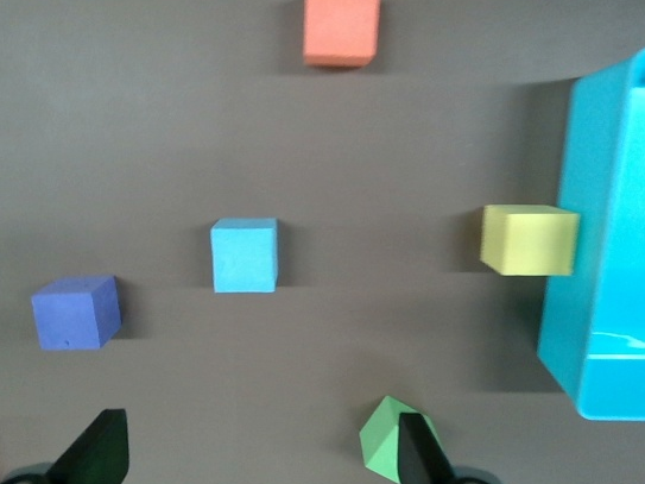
> Tell me whether the blue block at (76, 312) is left or right of the end effector.
Left.
> Along the approach axis only, how far from the fingertips to the blue block at (76, 312)?
29.2 cm.
